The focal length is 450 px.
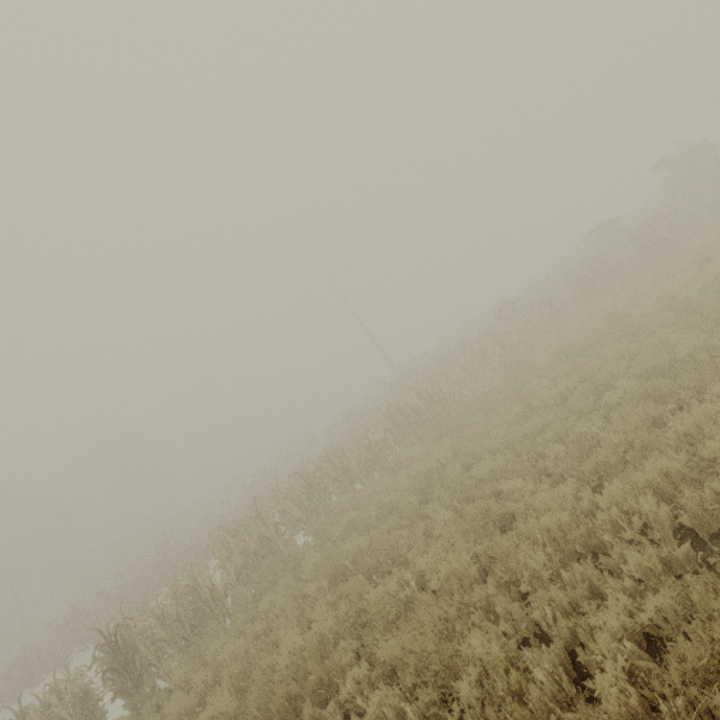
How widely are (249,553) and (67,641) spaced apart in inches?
777

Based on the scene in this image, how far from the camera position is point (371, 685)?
6038 millimetres

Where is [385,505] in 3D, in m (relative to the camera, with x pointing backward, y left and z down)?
(-10.65, -0.56, 3.31)

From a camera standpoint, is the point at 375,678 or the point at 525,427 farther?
the point at 525,427

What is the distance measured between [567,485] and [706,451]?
1.78 meters

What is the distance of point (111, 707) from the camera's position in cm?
1349

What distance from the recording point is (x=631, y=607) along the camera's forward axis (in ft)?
13.9

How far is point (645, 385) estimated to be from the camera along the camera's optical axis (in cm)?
782

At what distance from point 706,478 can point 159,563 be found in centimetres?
2584

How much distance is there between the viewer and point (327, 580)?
29.6ft

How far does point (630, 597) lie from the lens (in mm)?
4590

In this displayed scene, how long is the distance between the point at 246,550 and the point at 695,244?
18199 mm

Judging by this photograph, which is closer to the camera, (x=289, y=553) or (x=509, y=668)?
(x=509, y=668)

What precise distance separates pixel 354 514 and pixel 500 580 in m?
6.85

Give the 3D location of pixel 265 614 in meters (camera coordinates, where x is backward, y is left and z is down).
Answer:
(-9.94, 2.03, 5.38)

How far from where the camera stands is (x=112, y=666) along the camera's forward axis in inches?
451

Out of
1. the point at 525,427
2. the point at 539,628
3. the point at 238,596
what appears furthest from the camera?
the point at 238,596

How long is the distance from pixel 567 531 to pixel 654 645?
5.16 ft

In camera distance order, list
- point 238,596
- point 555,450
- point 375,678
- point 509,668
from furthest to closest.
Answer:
point 238,596
point 555,450
point 375,678
point 509,668

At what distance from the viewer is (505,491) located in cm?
779

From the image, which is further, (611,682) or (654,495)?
(654,495)

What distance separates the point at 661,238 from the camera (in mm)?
17502

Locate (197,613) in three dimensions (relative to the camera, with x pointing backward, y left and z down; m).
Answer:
(-11.74, 4.12, 6.35)
